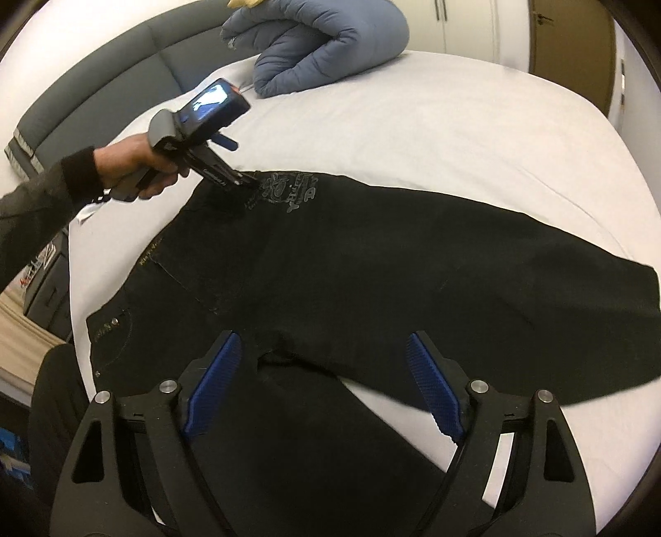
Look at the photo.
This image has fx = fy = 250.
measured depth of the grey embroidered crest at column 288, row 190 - 38.1 cm
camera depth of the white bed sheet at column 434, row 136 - 40.7 cm
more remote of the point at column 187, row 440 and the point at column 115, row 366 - the point at column 115, row 366
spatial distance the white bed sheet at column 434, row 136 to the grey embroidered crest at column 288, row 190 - 29.4 cm
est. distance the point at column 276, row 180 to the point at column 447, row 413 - 40.5 cm
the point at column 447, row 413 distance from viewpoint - 7.2 cm
